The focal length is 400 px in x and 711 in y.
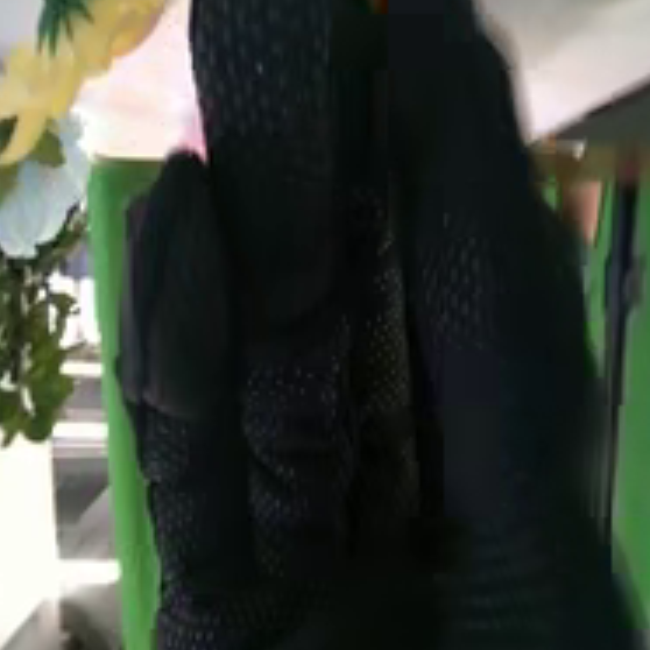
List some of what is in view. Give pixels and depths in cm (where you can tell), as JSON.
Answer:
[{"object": "yellow flower", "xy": [103, 26]}, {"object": "pale flower", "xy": [33, 204], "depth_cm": 15.8}]

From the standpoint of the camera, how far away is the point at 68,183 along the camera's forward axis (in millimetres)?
170

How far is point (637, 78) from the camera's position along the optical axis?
0.134 meters

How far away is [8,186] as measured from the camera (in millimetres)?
153

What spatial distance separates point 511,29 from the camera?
0.113 m

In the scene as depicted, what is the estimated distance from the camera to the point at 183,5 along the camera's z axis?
110mm

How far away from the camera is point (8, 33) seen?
128mm

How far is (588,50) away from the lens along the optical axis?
120 mm

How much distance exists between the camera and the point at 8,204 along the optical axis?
15.3 cm
